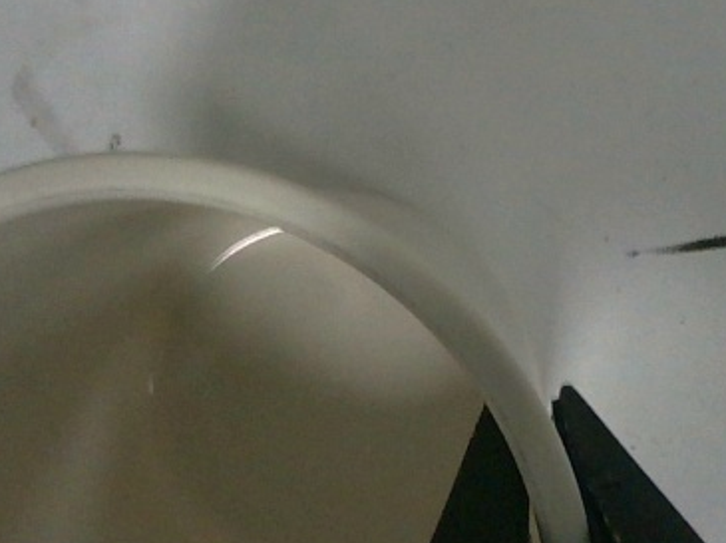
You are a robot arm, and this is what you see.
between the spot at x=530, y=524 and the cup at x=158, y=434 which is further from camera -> The cup at x=158, y=434, by depth.
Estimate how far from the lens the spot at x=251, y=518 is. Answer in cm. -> It's roughly 16.2 centimeters from the lens.
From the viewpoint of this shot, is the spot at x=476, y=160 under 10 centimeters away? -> No.
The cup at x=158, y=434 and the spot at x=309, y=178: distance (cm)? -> About 6.0 centimeters.
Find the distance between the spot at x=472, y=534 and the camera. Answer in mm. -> Depth: 73 millimeters.
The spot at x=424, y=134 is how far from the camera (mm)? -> Approximately 163 millimeters.
